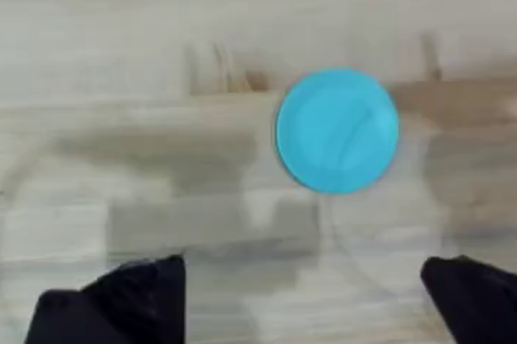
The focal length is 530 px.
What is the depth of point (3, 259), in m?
0.482
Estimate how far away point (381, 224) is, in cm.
50.5
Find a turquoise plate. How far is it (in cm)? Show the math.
Position in the image: (335, 127)
Opposite edges: (274, 131), (398, 131)
Apparent size = 398 − 274 = 124 px
Physical size ≈ 11.7 cm
Depth = focal length × physical size / apparent size = 530 × 11.7 / 124 = 50.0 cm
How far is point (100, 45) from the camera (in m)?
0.471
